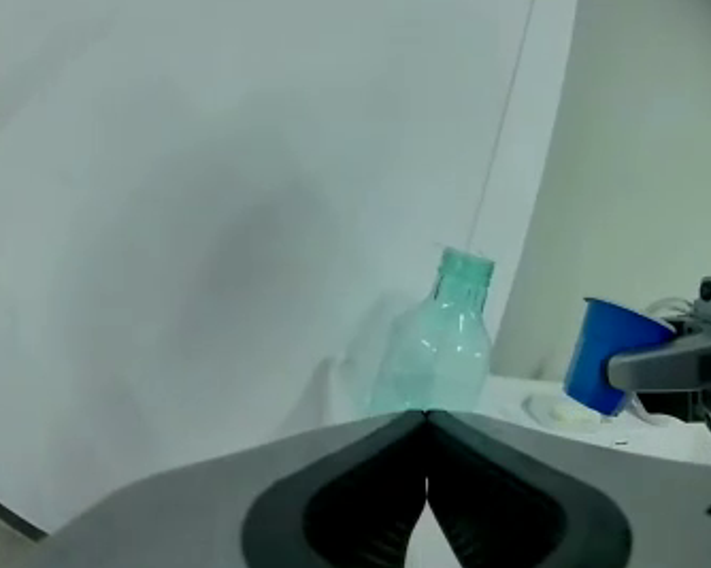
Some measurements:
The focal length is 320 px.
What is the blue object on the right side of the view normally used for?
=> It is a cup, normally used for holding drinks.
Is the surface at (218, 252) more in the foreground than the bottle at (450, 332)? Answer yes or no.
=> No
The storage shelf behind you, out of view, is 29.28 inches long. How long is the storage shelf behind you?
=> The storage shelf is 29.28 inches long.
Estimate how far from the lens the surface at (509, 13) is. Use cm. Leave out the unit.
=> 40.1
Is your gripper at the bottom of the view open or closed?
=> Closed or nearly closed
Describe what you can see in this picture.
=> A translucent teal bottle stands on a white surface beyond the gripper at the bottom of the view, while a blue cup is held tilted by another gripper on the right.
